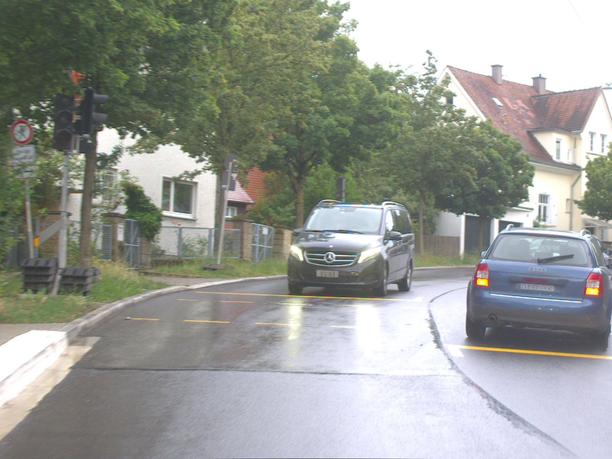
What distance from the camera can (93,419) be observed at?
30.4 ft

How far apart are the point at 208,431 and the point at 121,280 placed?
11.6 metres

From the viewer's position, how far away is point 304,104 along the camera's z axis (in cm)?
3426

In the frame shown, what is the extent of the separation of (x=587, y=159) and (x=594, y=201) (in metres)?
6.11

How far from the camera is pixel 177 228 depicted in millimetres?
42922

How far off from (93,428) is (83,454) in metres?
0.92

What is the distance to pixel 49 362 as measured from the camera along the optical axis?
1178 cm

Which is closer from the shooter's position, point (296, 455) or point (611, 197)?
point (296, 455)

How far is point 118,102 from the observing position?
21.9 m

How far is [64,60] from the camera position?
16485 mm

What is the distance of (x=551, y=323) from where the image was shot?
14.8 metres

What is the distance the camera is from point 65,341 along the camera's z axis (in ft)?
42.0

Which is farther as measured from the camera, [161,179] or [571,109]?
[571,109]

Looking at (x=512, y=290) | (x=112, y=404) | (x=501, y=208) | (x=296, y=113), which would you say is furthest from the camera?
(x=501, y=208)

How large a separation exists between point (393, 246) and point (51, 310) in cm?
1084

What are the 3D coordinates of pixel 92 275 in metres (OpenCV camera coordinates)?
(-3.11, 0.67, 19.10)

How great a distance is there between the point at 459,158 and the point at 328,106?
1260 centimetres

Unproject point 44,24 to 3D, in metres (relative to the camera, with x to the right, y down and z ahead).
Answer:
(-3.05, -2.37, 15.26)

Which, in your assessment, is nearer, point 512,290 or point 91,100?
point 512,290

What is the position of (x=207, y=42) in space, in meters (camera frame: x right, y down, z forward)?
(-1.80, -3.37, 23.80)

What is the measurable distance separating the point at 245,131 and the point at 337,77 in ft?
11.1

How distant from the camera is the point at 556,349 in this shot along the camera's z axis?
15.3m

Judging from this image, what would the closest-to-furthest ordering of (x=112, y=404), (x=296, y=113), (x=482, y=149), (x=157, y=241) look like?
(x=112, y=404), (x=296, y=113), (x=157, y=241), (x=482, y=149)
